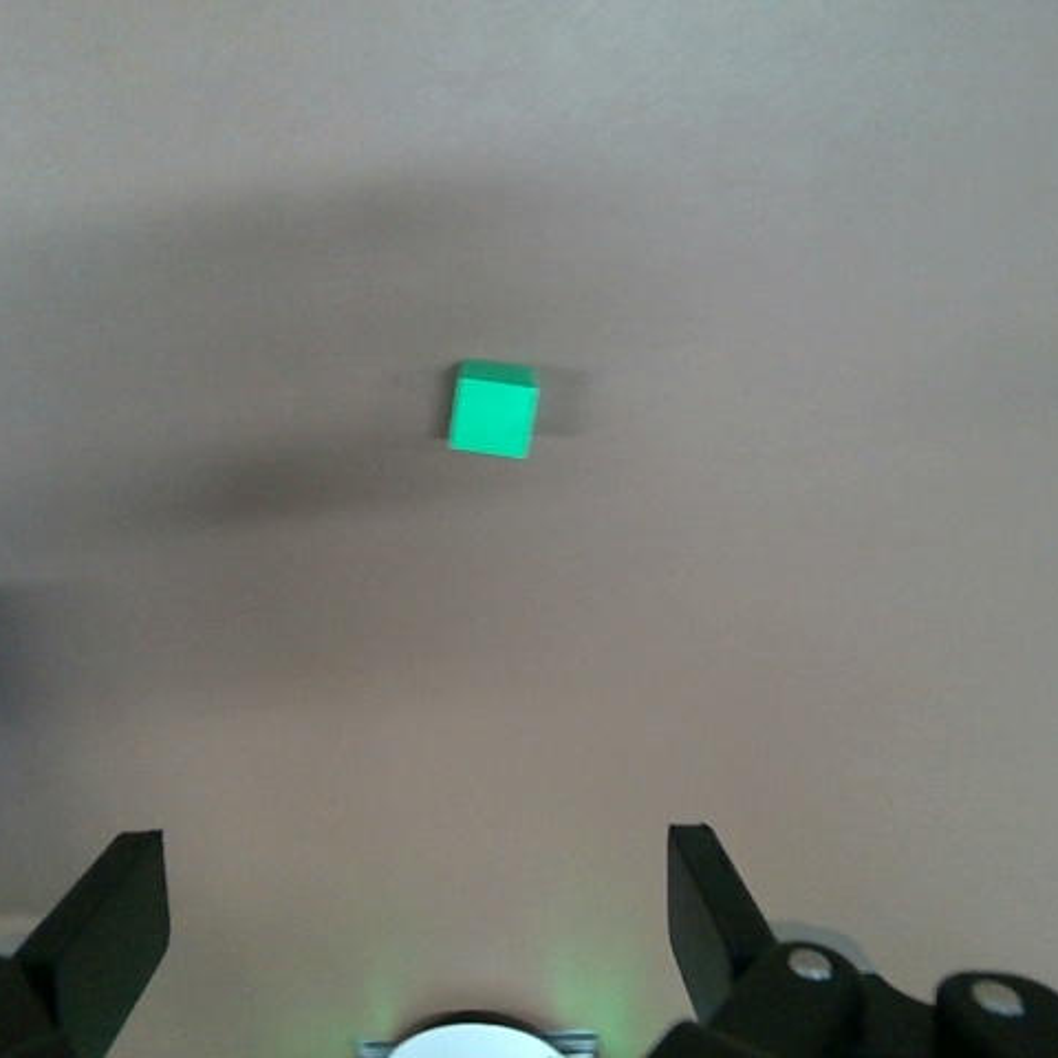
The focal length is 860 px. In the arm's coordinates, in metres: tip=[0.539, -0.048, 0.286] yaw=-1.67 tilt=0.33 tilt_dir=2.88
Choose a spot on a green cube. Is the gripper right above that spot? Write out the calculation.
Green cube: pixel (497, 395)
Where the gripper would land: (476, 418)
Offset right in the picture ≈ 0.010 m
Offset up in the picture ≈ 0.010 m
Picture right, in the arm's axes = (cos(yaw), sin(yaw)) = (cos(-1.67), sin(-1.67)) = (-0.099, -0.995)
Picture up, in the arm's axes = (-sin(yaw), cos(yaw)) = (0.995, -0.099)
Move = offset right * picture right + offset up * picture up = 0.010 * (-0.099, -0.995) + 0.010 * (0.995, -0.099) = (0.009, -0.011) m
Target = tip + move = (0.539, -0.048) + (0.009, -0.011) = (0.548, -0.059) m
Length of the move = sqrt(0.009^2 + (-0.011)^2) = 0.014 m
Lined up (within 0.02 m)? 0.014 < 0.02, so yes
